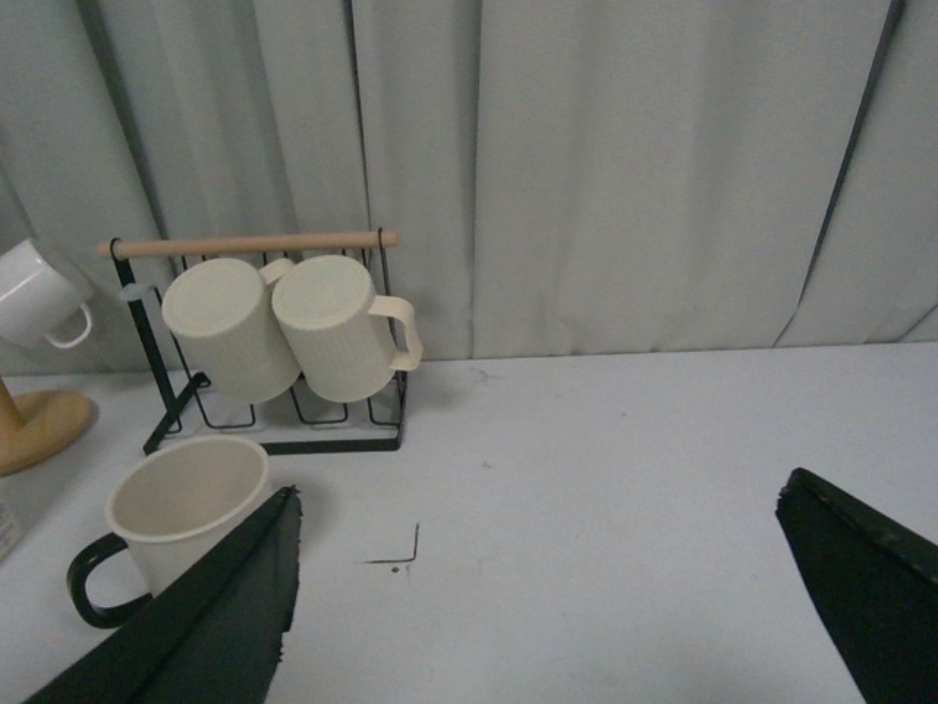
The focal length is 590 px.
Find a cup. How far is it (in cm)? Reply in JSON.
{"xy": [197, 487], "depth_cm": 40.8}
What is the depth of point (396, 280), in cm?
57.7
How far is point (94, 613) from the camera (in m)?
0.341
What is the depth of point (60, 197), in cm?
50.6
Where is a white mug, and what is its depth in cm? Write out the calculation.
Position in the image: (44, 289)
Opposite edges: (46, 245), (46, 338)
Apparent size = 338 - 245 = 93 px
Physical size ~ 8.0 cm
Distance from the camera = focal length * physical size / apparent size = 590 * 8.0 / 93 = 50.8 cm
